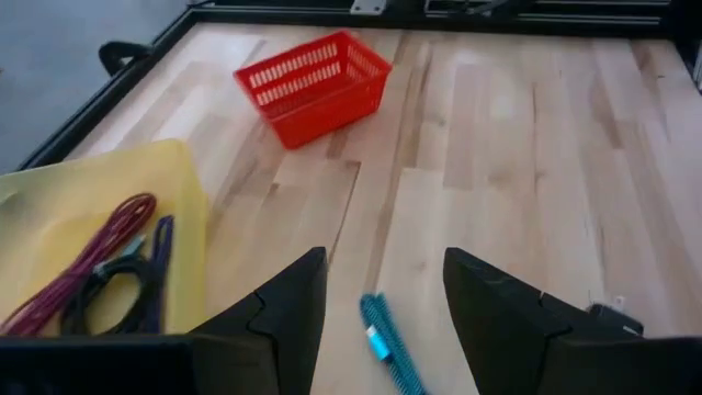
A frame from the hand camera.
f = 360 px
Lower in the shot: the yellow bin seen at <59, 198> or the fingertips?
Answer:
In the shot, the fingertips appear lower than the yellow bin seen at <59, 198>.
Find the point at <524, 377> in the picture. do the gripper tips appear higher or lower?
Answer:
The gripper tips are higher in the picture.
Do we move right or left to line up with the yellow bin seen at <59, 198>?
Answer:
It's left for the yellow bin seen at <59, 198>.
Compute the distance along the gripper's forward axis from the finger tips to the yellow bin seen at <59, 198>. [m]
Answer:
Around 0.234 m forward.
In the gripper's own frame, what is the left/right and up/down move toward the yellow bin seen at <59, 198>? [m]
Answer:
Move 0.306 m left and 0.062 m down.
